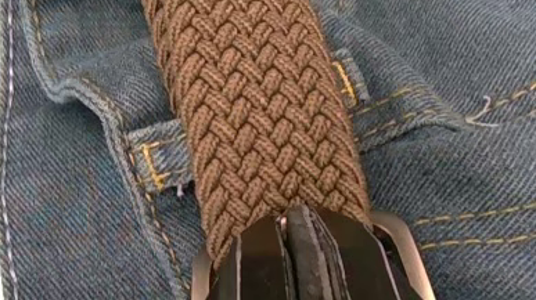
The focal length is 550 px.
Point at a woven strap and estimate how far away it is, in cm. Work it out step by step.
Pixel: (234, 31)
Edges: (159, 65), (314, 16)
Size in pixels = √((314 − 159)² + (65 − 16)²) = 163 px
True size ≈ 3.6 cm
Distance from the camera = focal length × true size ÷ size in pixels = 550 × 3.6 ÷ 163 = 12.1 cm
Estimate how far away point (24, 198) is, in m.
0.126
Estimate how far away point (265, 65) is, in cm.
10.7
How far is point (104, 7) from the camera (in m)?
0.157
